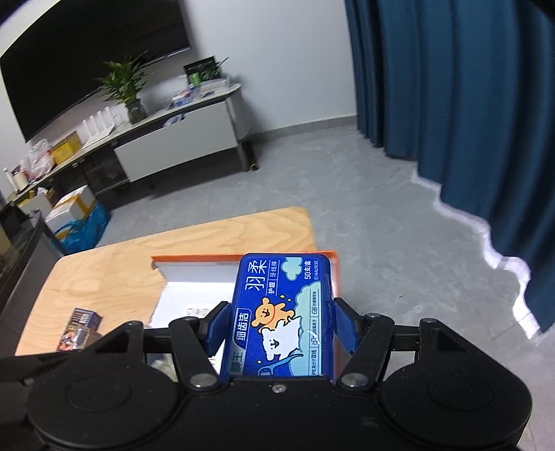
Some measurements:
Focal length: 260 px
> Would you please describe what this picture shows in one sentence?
A black gripper holds a blue package with cartoon animals above a wooden table, in a room with a grey floor, a dark blue curtain and a cabinet below a wall-mounted screen.
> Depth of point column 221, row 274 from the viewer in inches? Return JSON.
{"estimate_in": 12.3}
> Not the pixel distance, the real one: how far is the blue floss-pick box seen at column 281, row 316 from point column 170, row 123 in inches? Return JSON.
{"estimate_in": 49.4}
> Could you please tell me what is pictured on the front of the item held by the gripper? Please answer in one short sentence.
It shows cartoon animals, one orange and one white.
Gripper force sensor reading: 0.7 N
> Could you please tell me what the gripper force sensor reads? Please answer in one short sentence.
The gripper force sensor reads 0.7 N.
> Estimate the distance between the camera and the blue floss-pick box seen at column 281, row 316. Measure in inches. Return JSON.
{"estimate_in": 5.1}
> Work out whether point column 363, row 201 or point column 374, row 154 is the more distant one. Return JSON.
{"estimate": "point column 374, row 154"}
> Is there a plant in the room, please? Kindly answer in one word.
Yes
